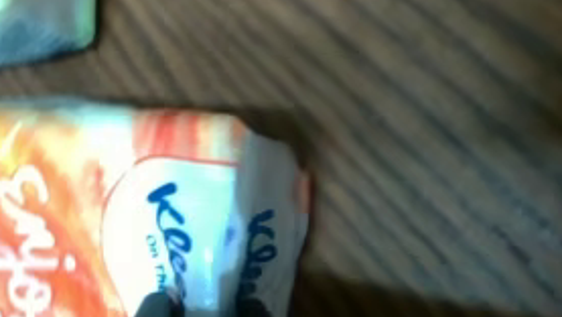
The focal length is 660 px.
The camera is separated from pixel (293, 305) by eleven centimetres.
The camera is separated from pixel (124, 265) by ten centimetres.
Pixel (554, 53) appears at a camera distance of nine centimetres.
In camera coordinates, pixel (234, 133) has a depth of nine centimetres.
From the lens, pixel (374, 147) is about eleven centimetres away.
